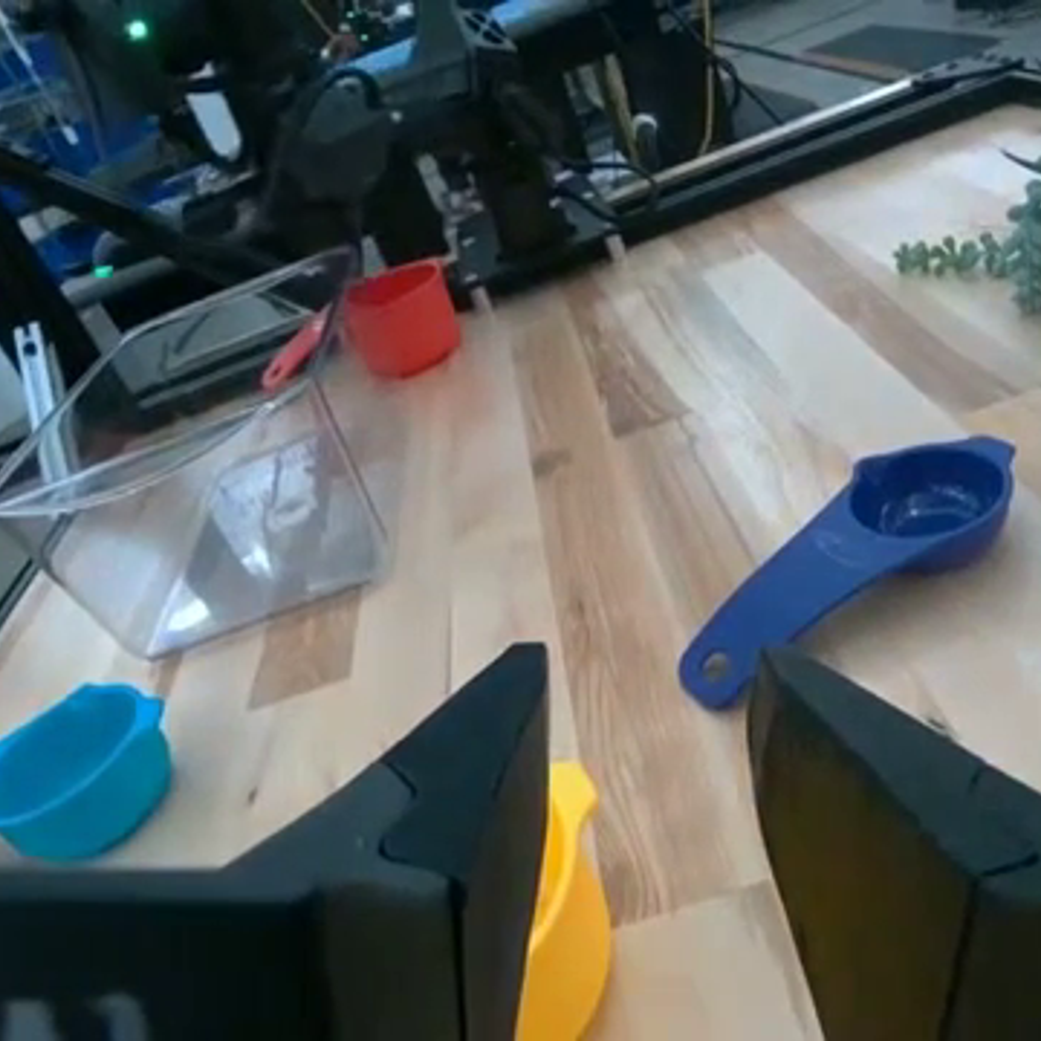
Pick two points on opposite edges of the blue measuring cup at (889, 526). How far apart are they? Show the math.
Real size ≈ 12.5 cm
Edges: (691, 643), (1013, 454)
Apparent size = √((1013 − 691)² + (643 − 454)²) = 373 px
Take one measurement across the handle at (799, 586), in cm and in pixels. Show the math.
Real size ≈ 7.8 cm
Edges: (680, 681), (867, 532)
Apparent size = √((867 − 680)² + (681 − 532)²) = 239 px
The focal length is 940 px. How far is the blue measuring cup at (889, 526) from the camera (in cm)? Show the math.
Depth = focal length × real size / apparent size = 940 × 12.5 / 373 = 31.5 cm
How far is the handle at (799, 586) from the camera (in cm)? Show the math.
Depth = focal length × real size / apparent size = 940 × 7.8 / 239 = 30.7 cm
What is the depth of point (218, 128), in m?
0.541
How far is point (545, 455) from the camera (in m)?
0.475
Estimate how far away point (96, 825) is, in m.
0.337
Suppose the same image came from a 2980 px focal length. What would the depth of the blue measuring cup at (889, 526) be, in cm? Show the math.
Depth = focal length × real size / apparent size = 2980 × 12.5 / 373 = 99.9 cm
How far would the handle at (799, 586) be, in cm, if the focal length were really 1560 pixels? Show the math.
Depth = focal length × real size / apparent size = 1560 × 7.8 / 239 = 50.9 cm
